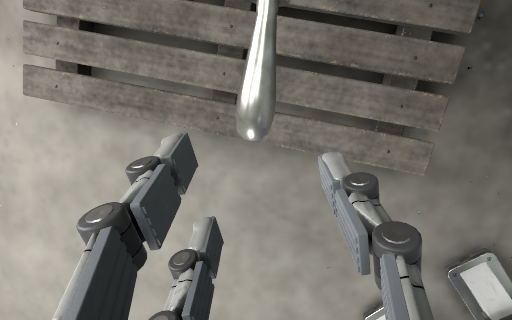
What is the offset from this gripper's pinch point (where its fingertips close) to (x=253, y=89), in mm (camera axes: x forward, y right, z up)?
(55, -5, 69)

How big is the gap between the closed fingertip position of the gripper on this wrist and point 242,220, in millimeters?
551

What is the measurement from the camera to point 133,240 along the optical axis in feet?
0.324

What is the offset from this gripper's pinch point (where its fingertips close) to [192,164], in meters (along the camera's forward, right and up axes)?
(0.004, -0.036, 0.018)

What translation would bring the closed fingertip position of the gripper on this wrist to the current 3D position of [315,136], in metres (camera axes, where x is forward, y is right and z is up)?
(0.408, 0.106, 0.064)

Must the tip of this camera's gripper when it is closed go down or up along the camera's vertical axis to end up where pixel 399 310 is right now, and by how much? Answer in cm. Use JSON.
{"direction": "down", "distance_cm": 1.8}

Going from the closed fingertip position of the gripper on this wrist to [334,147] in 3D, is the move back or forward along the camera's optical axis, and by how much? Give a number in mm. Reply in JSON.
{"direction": "forward", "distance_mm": 408}

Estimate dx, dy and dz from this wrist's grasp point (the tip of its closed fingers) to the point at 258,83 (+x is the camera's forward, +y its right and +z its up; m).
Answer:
(0.055, -0.002, 0.072)

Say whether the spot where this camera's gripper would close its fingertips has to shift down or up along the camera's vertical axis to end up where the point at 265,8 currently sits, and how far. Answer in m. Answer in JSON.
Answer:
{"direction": "up", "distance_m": 0.121}

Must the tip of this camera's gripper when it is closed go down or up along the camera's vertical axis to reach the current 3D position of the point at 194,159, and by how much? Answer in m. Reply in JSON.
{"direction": "up", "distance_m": 0.021}

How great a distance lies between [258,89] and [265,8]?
0.053m

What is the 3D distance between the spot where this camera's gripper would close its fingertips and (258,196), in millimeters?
524

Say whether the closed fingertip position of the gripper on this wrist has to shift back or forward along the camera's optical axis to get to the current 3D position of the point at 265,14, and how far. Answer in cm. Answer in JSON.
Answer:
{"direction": "forward", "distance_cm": 5.0}

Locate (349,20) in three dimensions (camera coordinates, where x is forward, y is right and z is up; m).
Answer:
(0.576, 0.177, 0.264)

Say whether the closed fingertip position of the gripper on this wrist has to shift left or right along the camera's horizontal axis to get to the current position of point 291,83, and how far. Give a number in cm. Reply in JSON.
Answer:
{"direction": "right", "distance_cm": 6.0}

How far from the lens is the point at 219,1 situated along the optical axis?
59.7cm

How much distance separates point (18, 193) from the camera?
748mm

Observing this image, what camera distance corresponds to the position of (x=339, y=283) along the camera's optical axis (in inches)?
27.30
